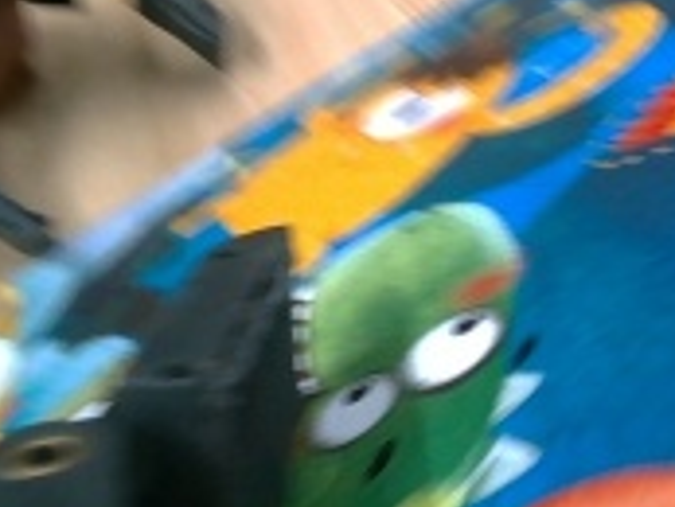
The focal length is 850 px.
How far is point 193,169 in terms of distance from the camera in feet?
0.84

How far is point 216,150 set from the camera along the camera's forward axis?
25.4 cm

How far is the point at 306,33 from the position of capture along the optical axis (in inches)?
11.13

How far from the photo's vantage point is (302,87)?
265 mm

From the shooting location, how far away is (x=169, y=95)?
297 millimetres

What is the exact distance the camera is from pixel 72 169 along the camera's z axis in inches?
11.61

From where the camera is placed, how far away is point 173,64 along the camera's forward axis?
0.31 meters

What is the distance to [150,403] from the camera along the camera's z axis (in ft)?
0.26
